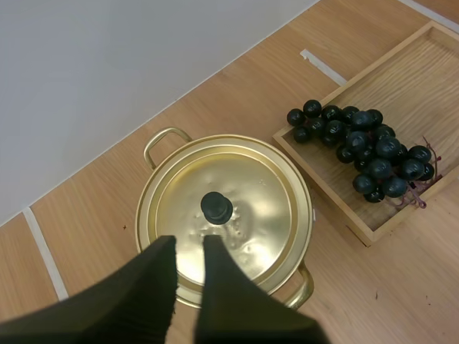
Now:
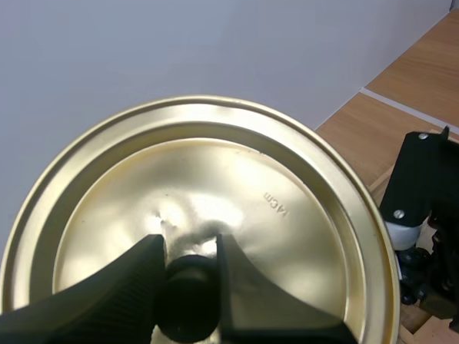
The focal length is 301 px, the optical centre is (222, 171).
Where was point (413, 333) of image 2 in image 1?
[372, 231]
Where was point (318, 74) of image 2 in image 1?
out of view
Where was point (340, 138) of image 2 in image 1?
[324, 27]
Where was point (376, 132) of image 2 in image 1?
[366, 24]
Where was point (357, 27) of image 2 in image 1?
out of view
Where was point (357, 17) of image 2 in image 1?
out of view
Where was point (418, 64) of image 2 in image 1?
out of view
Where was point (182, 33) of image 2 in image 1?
out of view
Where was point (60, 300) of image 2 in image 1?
on the gripper
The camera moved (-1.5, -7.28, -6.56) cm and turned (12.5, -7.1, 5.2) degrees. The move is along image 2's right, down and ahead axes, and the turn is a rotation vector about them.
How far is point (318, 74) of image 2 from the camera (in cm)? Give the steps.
Match in image 1: out of view, so can't triangulate
Depth ≈ 46.6 cm
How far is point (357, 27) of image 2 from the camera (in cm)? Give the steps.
Match in image 1: out of view, so can't triangulate
Depth ≈ 45.8 cm
